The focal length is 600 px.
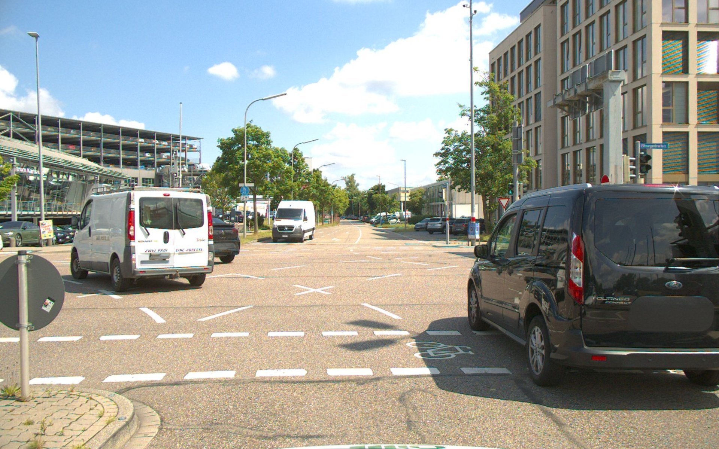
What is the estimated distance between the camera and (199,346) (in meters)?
7.28

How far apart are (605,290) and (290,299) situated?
7051 millimetres

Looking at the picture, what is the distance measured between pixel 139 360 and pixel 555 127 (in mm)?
63601

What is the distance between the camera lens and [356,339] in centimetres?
759

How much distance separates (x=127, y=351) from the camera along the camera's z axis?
7105 mm

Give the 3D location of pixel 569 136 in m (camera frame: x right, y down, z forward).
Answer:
(19.63, -7.78, 58.35)

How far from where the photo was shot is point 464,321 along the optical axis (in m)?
8.95

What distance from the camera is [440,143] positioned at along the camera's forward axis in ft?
146

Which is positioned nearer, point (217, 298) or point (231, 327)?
point (231, 327)

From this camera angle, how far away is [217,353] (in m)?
6.94

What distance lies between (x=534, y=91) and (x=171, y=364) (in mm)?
66255

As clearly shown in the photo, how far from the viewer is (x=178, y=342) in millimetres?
7448

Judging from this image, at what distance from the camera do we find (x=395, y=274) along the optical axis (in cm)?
1526

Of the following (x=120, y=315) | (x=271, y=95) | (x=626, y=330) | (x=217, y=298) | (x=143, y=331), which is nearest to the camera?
(x=626, y=330)

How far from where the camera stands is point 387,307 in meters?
10.0

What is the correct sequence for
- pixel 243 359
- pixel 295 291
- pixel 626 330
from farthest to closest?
pixel 295 291, pixel 243 359, pixel 626 330

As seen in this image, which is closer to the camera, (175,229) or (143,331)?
(143,331)

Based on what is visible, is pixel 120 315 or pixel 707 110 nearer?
pixel 120 315

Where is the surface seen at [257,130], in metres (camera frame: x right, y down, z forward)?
(-7.78, -6.18, 43.52)

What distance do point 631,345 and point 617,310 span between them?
294 millimetres

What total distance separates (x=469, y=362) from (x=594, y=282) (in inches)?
81.9

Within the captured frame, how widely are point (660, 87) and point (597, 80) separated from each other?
27919 millimetres

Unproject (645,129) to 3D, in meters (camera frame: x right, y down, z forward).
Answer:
(20.91, -6.50, 45.11)
